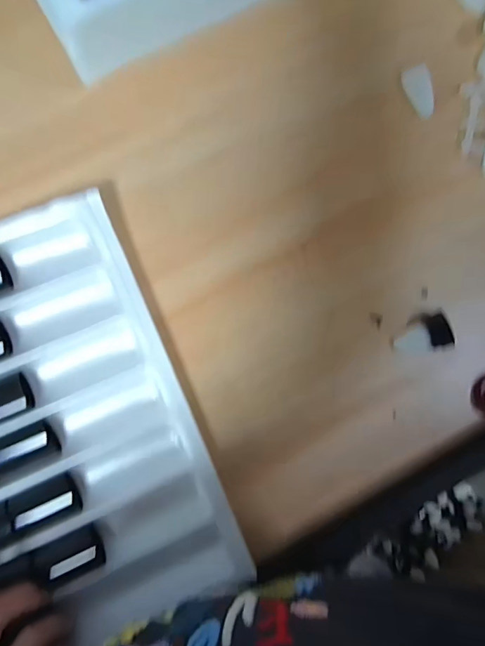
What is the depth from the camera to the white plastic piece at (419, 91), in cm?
38.3
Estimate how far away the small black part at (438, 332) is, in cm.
37.5
